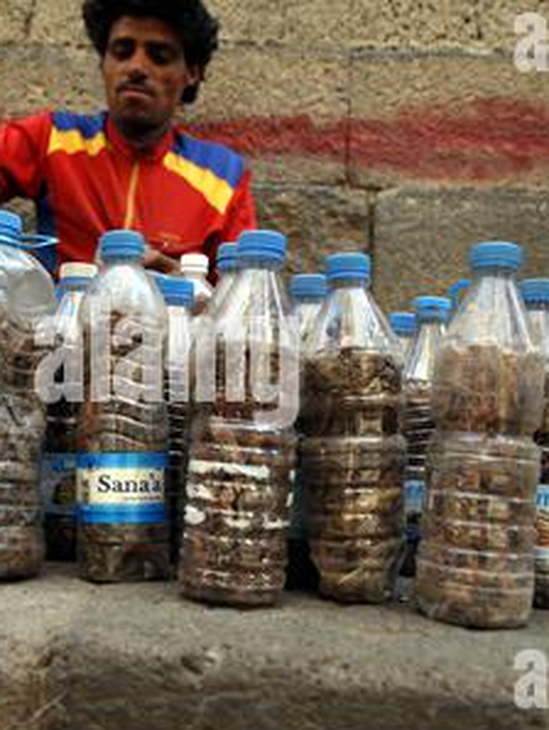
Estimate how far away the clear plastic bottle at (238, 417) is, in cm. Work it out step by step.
Edge pixels: (257, 229), (231, 607)
Actual span: about 22.8 cm
Apparent span = sqrt((257 - 231)^2 + (607 - 229)^2) = 379 px
Focal length: about 1030 px
Distance from the camera = focal length * actual span / apparent span = 1030 * 22.8 / 379 = 62.0 cm
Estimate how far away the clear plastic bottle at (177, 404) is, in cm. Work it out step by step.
Edge pixels: (161, 274), (175, 561)
Actual span: about 20.3 cm
Apparent span = sqrt((175 - 161)^2 + (561 - 274)^2) = 287 px
Distance from the camera = focal length * actual span / apparent span = 1030 * 20.3 / 287 = 72.9 cm
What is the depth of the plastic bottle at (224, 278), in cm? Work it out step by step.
Edge pixels: (231, 242), (215, 313)
Actual span: about 4.9 cm
Apparent span = sqrt((231 - 215)^2 + (313 - 242)^2) = 73 px
Distance from the camera = focal length * actual span / apparent span = 1030 * 4.9 / 73 = 69.1 cm
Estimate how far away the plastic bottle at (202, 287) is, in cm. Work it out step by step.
Edge pixels: (191, 252), (201, 313)
Actual span: about 5.1 cm
Apparent span = sqrt((201 - 191)^2 + (313 - 252)^2) = 62 px
Distance from the camera = focal length * actual span / apparent span = 1030 * 5.1 / 62 = 84.7 cm
